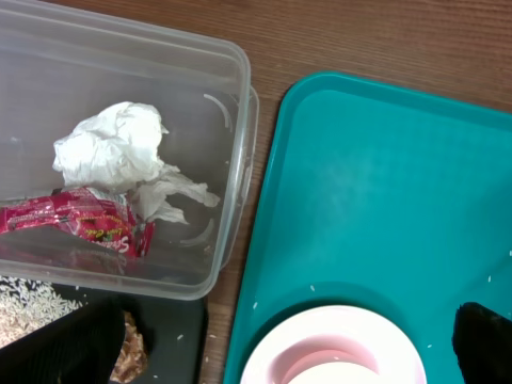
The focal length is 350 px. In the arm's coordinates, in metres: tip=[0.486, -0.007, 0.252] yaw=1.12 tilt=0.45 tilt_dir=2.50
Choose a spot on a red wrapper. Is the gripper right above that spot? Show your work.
Red wrapper: at (86, 212)
Spot straight below the gripper: (264, 223)
Gap right in the image ≈ -0.149 m
Gap up in the image ≈ 0.014 m
Image right, in the arm's axes = (cos(yaw), sin(yaw)) = (cos(1.12), sin(1.12)) = (0.436, 0.900)
Image up, in the arm's axes = (-sin(yaw), cos(yaw)) = (-0.900, 0.436)
Move = gap right × image right + gap up × image up = -0.149 × (0.436, 0.900) + 0.014 × (-0.900, 0.436) = (-0.078, -0.128) m
New position = tip + move = (0.486, -0.007) + (-0.078, -0.128) = (0.408, -0.135) m
Distance to move = √((-0.078)² + (-0.128)²) = 0.150 m
Lined up (within 0.02 m)? 0.150 ≥ 0.02, so no
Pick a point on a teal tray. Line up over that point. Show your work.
Teal tray: at (415, 181)
Spot straight below the gripper: (264, 223)
Gap right in the image ≈ 0.155 m
Gap up in the image ≈ 0.043 m
Image right, in the arm's axes = (cos(yaw), sin(yaw)) = (cos(1.12), sin(1.12)) = (0.436, 0.900)
Image up, in the arm's axes = (-sin(yaw), cos(yaw)) = (-0.900, 0.436)
Move = gap right × image right + gap up × image up = 0.155 × (0.436, 0.900) + 0.043 × (-0.900, 0.436) = (0.029, 0.158) m
New position = tip + move = (0.486, -0.007) + (0.029, 0.158) = (0.515, 0.151) m
Distance to move = √(0.029² + 0.158²) = 0.161 m
Already lined up (within 0.02 m)? 0.161 ≥ 0.02, so no
